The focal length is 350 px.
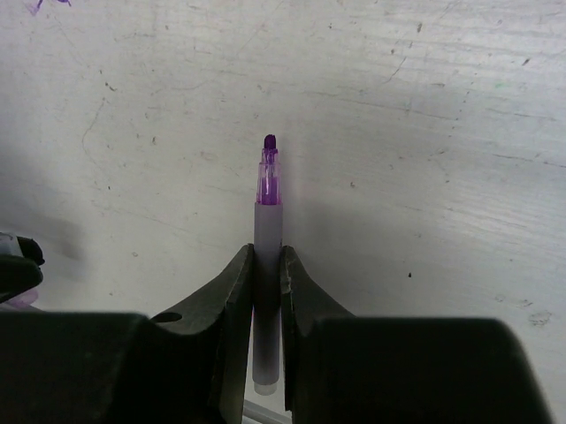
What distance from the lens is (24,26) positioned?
17.1 cm

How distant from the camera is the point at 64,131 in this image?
18.2 cm

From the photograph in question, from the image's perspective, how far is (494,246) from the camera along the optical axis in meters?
0.126

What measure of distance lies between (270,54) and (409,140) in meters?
0.062

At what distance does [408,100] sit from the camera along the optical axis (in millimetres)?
122

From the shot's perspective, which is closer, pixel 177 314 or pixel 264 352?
pixel 177 314

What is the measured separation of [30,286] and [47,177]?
65 mm

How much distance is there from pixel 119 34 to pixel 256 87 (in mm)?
71

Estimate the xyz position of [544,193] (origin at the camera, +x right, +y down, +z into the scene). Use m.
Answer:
(0.089, -0.008, 0.116)

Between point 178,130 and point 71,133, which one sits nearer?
point 178,130

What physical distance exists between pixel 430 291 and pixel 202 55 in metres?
0.135

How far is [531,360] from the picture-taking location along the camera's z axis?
133 millimetres

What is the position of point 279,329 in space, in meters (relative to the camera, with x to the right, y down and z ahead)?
(-0.001, 0.047, 0.143)

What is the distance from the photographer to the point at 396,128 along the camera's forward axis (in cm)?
12.6

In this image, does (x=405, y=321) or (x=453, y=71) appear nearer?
(x=405, y=321)

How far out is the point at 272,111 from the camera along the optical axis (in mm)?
140

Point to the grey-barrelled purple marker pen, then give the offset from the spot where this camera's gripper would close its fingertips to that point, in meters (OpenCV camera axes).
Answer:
(266,215), offset (0.000, -0.017, -0.018)

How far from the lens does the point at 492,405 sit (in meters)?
0.030
